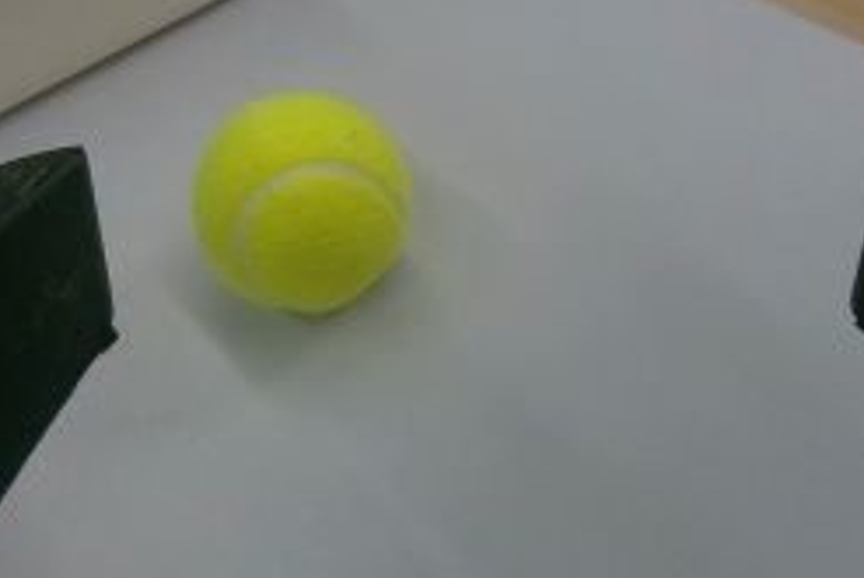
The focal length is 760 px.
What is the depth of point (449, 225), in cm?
27.4
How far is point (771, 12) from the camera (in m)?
0.367
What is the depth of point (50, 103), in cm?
31.9
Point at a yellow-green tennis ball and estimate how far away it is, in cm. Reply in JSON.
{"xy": [299, 208], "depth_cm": 20.6}
